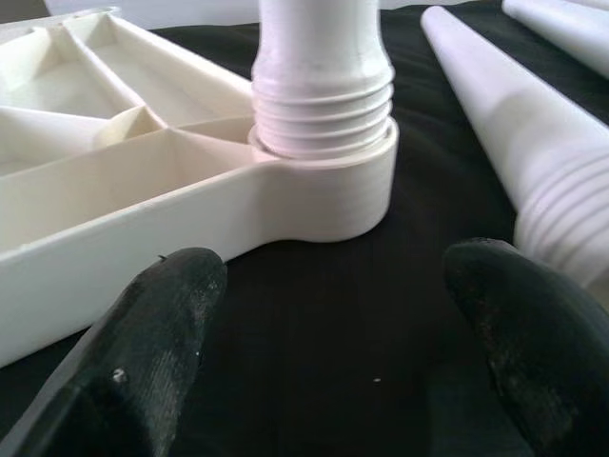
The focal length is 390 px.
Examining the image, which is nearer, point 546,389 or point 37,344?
point 546,389

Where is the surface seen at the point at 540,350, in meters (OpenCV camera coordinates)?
(0.041, 0.022, 0.066)

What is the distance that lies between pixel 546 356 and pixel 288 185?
0.300 ft

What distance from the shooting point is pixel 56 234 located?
0.355ft

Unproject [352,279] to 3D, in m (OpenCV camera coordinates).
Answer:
(0.017, 0.020, 0.139)

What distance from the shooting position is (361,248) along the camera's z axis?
0.151 meters

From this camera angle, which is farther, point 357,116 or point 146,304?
point 357,116

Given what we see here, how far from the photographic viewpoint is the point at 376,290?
0.439ft

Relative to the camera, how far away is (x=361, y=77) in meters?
0.118

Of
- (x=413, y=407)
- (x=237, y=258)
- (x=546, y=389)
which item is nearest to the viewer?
(x=546, y=389)

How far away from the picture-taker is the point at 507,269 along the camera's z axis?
0.077m

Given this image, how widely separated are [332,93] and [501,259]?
0.224ft

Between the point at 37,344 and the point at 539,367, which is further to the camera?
the point at 37,344

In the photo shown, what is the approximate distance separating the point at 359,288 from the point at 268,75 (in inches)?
3.04

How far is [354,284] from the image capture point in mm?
137

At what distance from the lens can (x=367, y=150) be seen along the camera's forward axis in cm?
13.3

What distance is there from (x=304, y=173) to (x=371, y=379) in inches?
2.68

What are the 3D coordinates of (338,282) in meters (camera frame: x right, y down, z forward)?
(0.012, 0.021, 0.139)

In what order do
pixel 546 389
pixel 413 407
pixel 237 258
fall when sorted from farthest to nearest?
pixel 237 258 → pixel 413 407 → pixel 546 389

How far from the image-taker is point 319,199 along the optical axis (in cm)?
13.7

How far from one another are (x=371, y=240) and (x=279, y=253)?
3.7 cm

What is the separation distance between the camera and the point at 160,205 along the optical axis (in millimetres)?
116

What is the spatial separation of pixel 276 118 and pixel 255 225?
0.132ft
